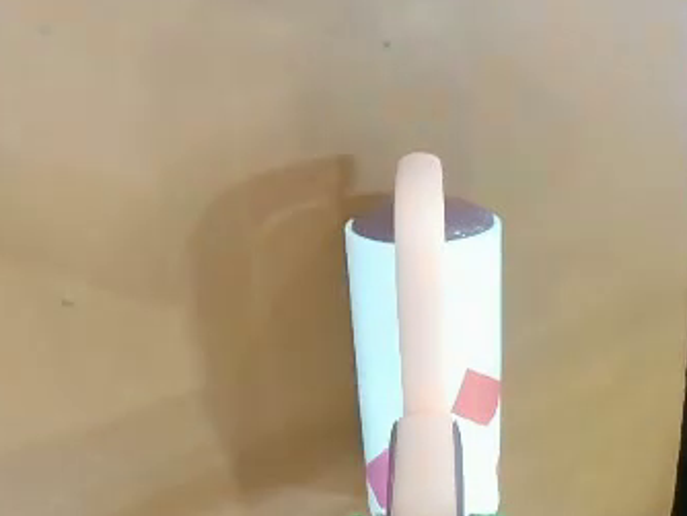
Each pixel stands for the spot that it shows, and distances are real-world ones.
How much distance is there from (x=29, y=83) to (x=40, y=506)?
0.120m

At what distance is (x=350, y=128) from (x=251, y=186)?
35mm

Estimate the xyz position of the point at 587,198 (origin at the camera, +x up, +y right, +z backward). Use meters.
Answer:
(0.024, 0.091, -0.271)

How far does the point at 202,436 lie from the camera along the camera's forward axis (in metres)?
0.221

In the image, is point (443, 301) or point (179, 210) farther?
point (179, 210)

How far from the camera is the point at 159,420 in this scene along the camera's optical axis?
0.214 m

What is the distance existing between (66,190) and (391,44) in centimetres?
10.3

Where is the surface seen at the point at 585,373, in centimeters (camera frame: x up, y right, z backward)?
(-4.6, 9.9, -29.3)

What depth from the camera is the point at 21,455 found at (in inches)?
7.72

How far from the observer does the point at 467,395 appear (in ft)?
0.643

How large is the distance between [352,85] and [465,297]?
7.4cm

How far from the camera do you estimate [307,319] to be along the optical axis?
229mm

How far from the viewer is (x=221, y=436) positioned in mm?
224

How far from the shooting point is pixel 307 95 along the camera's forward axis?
212 mm

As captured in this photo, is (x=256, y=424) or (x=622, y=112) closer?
(x=256, y=424)

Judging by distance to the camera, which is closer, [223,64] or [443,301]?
[443,301]

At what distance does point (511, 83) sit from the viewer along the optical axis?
24.3 centimetres
